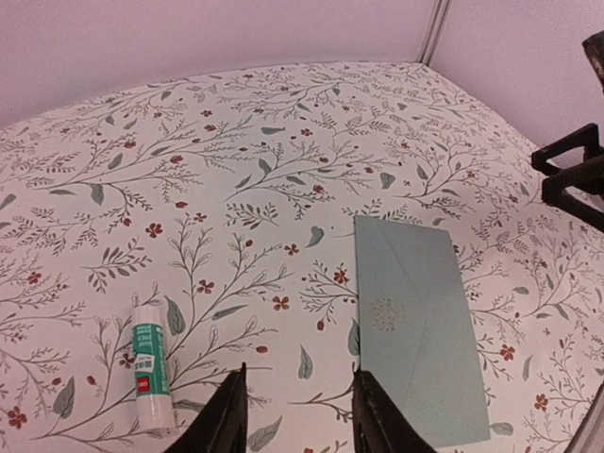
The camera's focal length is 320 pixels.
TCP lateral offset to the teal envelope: 9.8 cm right
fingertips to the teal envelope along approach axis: 11.3 cm
